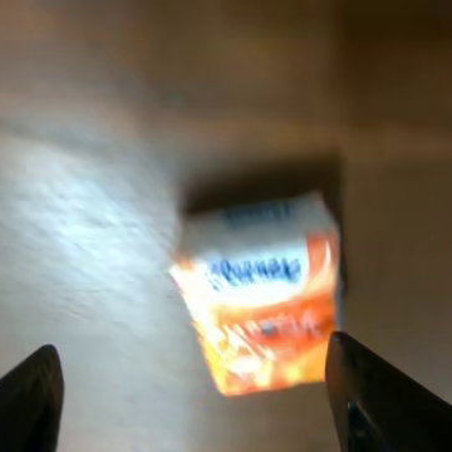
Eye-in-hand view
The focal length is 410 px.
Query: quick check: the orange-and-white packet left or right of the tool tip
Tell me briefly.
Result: Right!
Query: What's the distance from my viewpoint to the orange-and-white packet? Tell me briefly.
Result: The camera is 134 millimetres from the orange-and-white packet.
